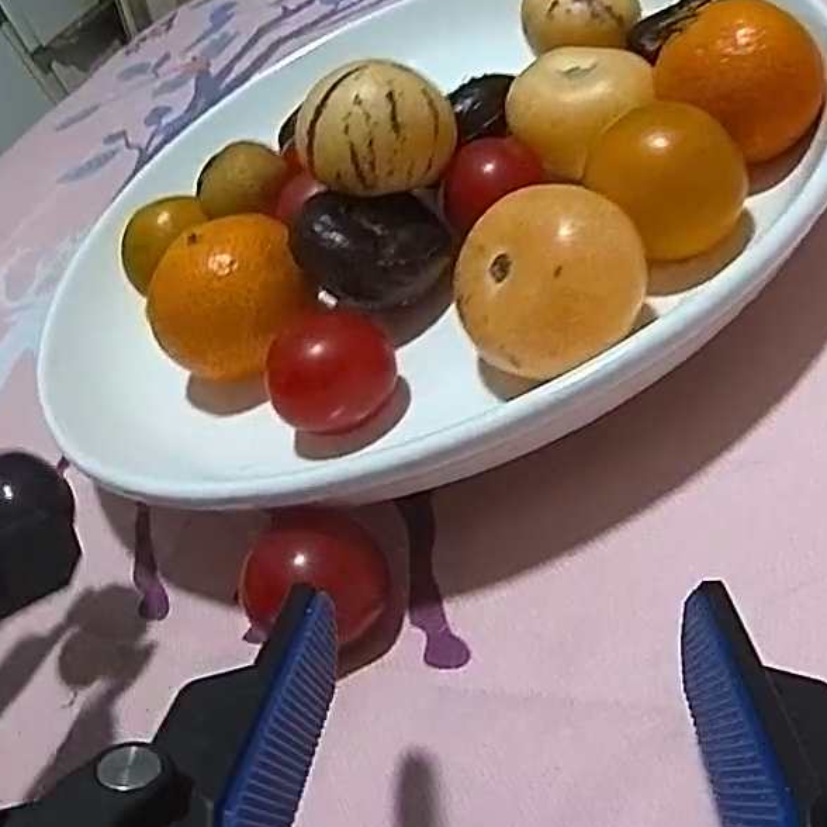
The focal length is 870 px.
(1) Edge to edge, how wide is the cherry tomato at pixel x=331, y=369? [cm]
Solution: ~3.1 centimeters
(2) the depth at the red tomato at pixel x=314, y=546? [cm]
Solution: ~16.1 centimeters
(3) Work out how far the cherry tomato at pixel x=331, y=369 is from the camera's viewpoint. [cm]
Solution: ~19.0 centimeters
